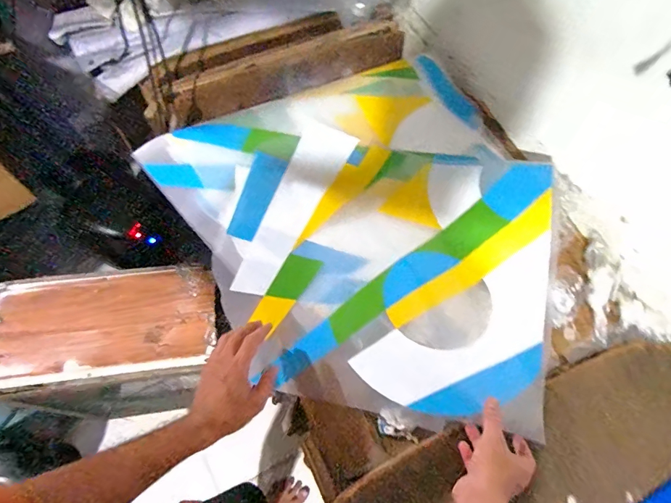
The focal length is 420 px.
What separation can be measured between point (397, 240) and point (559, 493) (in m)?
0.438

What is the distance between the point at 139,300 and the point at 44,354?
205 millimetres

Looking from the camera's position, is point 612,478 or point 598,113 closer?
point 612,478

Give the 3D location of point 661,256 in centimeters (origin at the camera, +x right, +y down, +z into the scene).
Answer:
(53.1, 0.8, 68.4)

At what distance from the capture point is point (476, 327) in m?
0.647

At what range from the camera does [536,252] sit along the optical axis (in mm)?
678

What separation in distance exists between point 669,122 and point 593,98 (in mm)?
132

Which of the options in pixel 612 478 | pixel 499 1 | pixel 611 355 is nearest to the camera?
pixel 612 478

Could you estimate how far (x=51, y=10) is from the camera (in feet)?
3.105

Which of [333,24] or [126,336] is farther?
[333,24]

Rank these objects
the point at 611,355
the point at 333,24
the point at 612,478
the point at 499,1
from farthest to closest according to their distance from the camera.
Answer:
the point at 333,24 > the point at 499,1 > the point at 611,355 > the point at 612,478

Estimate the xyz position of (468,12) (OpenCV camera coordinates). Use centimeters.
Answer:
(28.2, -50.9, 88.8)

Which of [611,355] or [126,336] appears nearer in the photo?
[611,355]

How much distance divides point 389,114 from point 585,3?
0.354 m

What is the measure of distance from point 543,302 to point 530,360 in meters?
0.095

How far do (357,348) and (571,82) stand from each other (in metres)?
0.585

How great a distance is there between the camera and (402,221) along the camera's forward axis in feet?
2.506

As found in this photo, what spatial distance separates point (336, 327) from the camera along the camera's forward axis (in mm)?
660

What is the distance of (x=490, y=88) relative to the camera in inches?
35.65

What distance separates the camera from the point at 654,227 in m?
0.677

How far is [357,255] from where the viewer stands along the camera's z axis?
28.76 inches

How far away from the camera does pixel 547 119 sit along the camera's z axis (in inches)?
31.13

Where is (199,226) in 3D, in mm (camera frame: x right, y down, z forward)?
(-230, -42, 696)
